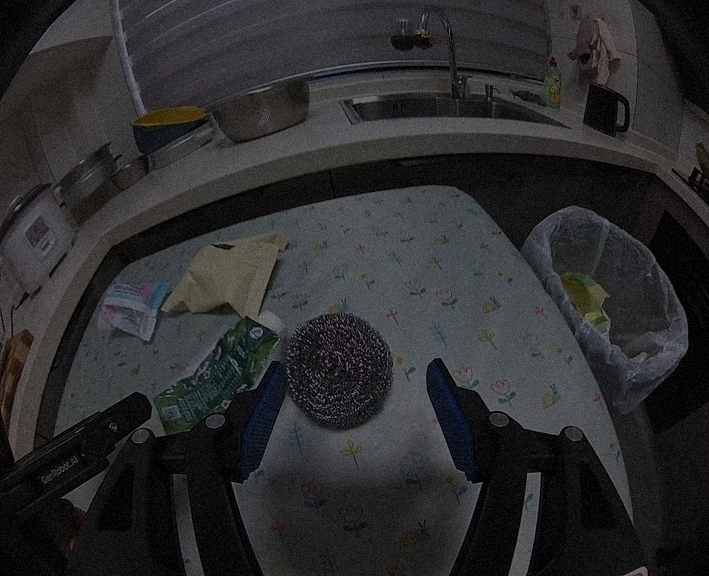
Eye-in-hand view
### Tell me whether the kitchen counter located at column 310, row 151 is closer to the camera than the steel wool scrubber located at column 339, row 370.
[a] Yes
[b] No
b

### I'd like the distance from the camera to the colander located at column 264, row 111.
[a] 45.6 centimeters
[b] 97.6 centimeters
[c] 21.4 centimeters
a

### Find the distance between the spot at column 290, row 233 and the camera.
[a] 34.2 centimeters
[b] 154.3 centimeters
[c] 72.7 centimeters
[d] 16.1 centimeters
a

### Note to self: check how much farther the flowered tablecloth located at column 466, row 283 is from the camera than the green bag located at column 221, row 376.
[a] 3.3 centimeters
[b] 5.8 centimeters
b

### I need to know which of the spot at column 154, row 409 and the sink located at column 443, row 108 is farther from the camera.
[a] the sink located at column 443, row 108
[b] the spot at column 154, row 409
a

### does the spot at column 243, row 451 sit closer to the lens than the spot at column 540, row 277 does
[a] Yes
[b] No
a

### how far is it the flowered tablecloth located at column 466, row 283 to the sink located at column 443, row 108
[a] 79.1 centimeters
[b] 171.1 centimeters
a

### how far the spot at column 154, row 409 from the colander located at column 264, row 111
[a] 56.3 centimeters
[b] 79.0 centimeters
a

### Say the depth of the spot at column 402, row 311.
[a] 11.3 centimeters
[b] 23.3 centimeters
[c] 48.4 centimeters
b

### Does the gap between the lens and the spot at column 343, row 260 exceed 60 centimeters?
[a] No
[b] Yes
a

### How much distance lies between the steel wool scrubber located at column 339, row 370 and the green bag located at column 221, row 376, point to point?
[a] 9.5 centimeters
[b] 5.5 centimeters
a

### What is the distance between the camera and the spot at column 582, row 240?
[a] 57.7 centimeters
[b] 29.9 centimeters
b

